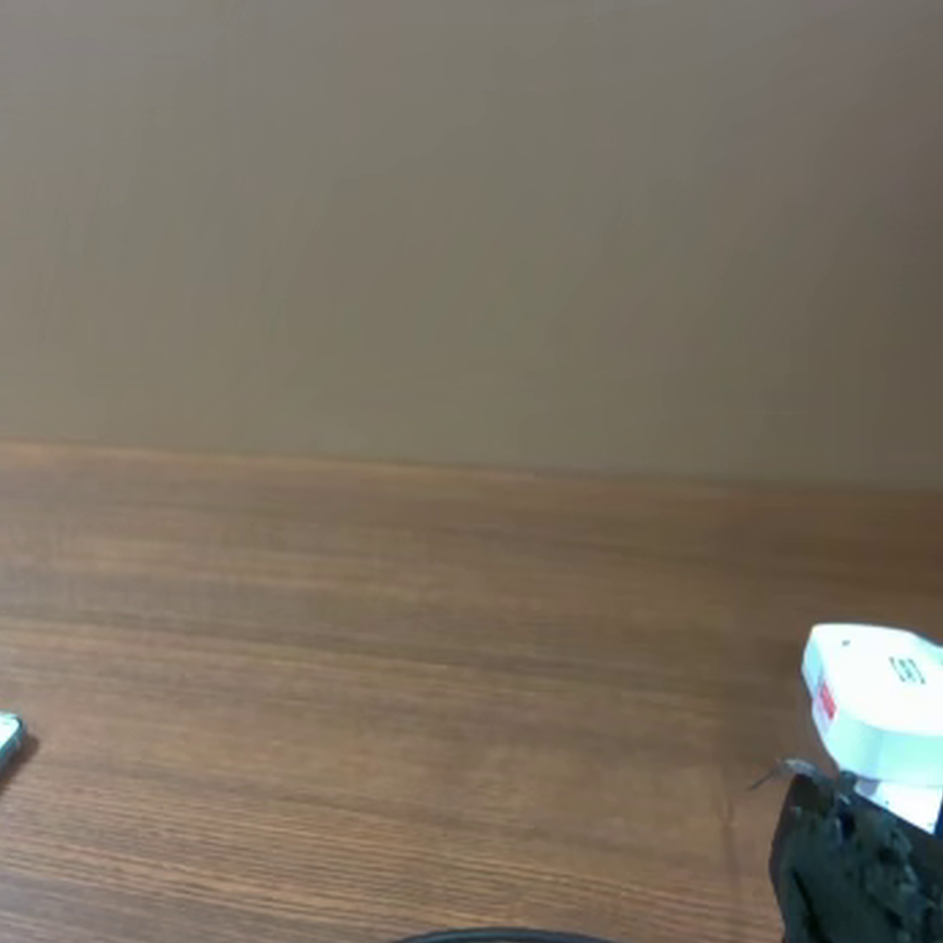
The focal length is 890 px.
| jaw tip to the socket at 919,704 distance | 30.0 cm |
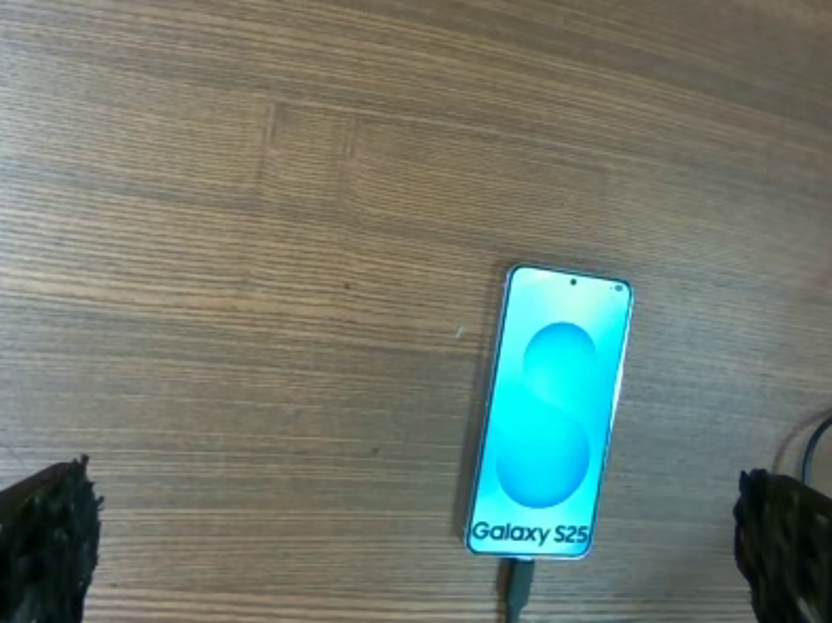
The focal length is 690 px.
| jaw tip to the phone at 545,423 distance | 26.0 cm |
